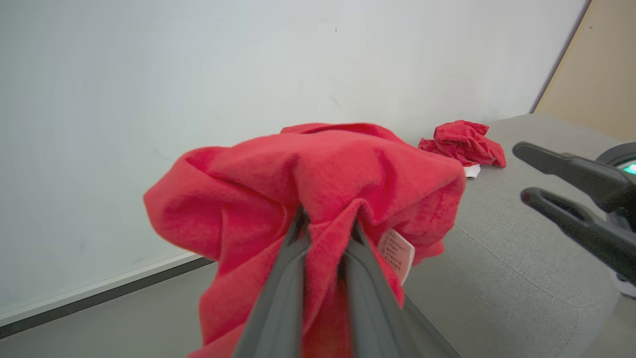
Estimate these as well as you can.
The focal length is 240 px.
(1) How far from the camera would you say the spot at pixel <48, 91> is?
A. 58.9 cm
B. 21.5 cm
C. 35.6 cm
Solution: C. 35.6 cm
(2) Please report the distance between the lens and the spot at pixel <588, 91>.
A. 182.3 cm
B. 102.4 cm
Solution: B. 102.4 cm
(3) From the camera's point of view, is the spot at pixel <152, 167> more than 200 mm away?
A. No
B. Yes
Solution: B. Yes
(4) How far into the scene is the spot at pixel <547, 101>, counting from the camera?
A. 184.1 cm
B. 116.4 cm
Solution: B. 116.4 cm
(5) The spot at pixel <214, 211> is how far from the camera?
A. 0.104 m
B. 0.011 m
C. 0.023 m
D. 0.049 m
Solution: A. 0.104 m
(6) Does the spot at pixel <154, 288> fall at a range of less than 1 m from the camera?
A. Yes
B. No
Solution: A. Yes
